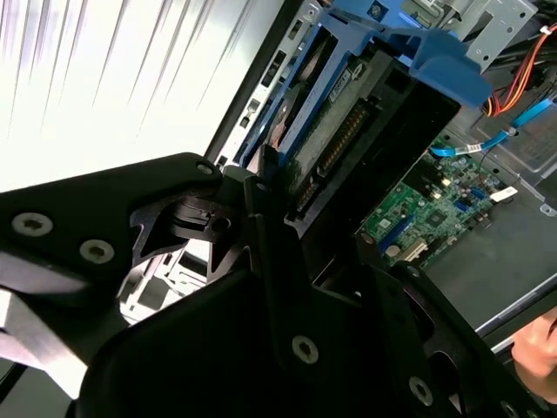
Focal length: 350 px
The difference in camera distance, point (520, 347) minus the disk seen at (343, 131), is 0.471m.
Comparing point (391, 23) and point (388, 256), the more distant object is point (388, 256).
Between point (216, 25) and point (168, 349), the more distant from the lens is point (216, 25).
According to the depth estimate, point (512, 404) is 0.085m from the camera.
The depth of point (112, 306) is 0.071m.
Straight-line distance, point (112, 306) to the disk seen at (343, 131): 0.085m.
